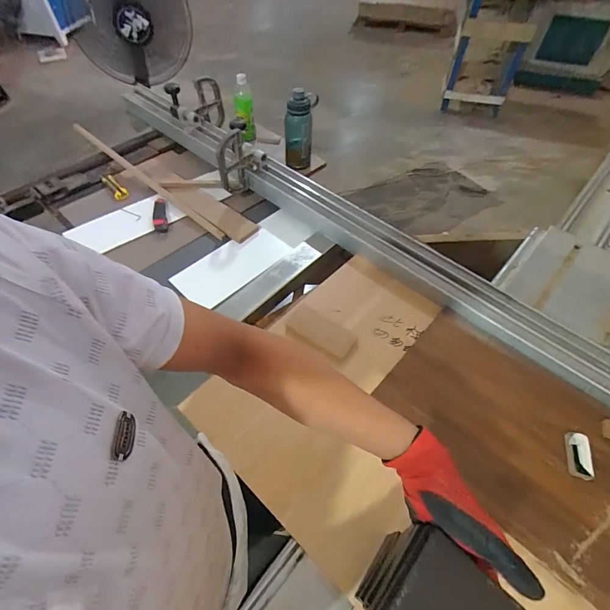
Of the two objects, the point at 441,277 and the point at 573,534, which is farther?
the point at 441,277

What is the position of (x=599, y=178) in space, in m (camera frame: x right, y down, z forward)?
(0.923, -0.396, 1.089)

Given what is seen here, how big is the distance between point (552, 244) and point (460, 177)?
58.50 inches

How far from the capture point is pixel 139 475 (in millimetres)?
248

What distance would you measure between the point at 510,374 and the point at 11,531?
2.364 feet

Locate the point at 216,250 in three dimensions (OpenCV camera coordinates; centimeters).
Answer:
(-24.0, -14.8, 94.0)

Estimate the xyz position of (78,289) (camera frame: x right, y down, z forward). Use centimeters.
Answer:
(-15.4, -1.1, 23.7)

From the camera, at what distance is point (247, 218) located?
1.023 m

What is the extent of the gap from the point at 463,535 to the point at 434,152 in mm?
2431

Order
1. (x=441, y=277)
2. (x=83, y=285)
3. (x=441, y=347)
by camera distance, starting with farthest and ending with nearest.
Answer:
(x=441, y=277)
(x=441, y=347)
(x=83, y=285)

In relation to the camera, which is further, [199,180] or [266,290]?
[199,180]

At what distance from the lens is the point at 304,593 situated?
1.668 ft

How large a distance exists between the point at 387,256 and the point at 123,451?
70.2cm

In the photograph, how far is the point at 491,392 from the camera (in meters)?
0.631

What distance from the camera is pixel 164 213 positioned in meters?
1.010

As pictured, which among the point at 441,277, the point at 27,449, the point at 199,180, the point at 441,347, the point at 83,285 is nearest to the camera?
the point at 27,449

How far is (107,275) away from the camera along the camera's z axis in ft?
0.849

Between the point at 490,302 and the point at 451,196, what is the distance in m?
1.721

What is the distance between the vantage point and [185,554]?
11.97 inches

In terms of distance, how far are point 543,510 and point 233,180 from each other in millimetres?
1021

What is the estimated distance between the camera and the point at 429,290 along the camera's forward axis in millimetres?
776

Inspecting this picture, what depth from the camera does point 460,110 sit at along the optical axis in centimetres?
242.9

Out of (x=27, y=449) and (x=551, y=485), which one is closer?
(x=27, y=449)
